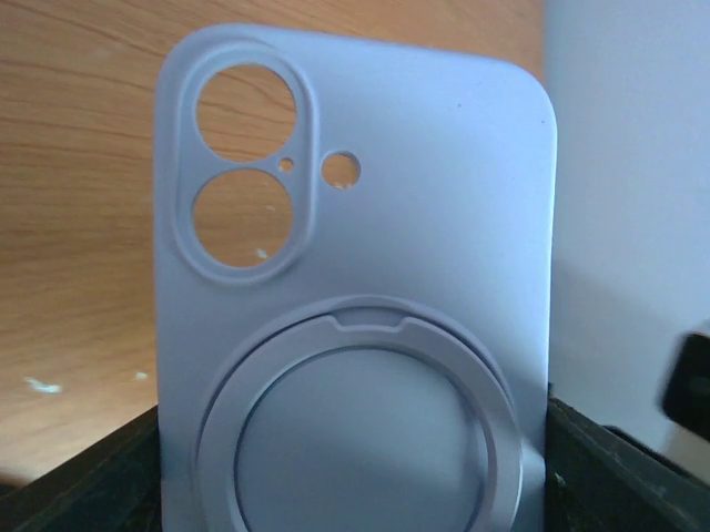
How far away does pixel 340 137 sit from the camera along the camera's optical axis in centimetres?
7.4

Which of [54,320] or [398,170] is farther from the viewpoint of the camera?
[54,320]

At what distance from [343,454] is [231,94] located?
0.178 metres

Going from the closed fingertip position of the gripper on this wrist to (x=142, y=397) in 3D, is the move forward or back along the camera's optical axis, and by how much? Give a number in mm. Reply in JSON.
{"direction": "forward", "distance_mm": 79}

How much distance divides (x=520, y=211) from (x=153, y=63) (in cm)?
16.2

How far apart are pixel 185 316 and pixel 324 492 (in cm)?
4.1

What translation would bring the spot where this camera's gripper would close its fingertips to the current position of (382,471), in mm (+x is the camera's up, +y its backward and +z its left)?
(-3, 15, -4)

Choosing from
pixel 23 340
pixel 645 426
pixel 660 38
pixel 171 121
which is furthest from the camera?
pixel 645 426

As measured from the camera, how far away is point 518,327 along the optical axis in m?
0.080

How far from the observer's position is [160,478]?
6.9cm

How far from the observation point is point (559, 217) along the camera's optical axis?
2.200 ft

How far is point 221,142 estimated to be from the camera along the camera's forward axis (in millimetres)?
200

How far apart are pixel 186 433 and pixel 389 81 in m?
0.070

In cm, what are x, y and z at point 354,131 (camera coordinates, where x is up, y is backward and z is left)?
(2.3, -7.4, -0.1)

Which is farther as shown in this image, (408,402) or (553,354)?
(553,354)

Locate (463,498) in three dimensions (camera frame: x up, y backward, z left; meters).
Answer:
(-0.043, -0.081, -0.021)

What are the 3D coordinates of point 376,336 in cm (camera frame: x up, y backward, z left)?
(-1.2, -7.6, -0.4)

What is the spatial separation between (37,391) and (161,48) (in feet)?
0.453

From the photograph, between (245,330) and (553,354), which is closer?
(245,330)

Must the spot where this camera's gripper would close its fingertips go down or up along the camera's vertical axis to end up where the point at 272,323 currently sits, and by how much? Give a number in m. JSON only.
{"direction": "up", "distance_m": 0.025}

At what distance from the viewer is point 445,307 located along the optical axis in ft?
0.259

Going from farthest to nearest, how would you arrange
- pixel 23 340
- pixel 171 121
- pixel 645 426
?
pixel 645 426 > pixel 23 340 > pixel 171 121

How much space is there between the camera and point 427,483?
81 mm

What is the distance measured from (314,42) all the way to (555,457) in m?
0.079

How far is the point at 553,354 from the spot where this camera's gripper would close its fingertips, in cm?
69.4

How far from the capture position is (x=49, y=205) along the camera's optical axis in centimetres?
14.6

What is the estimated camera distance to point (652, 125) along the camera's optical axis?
0.591m
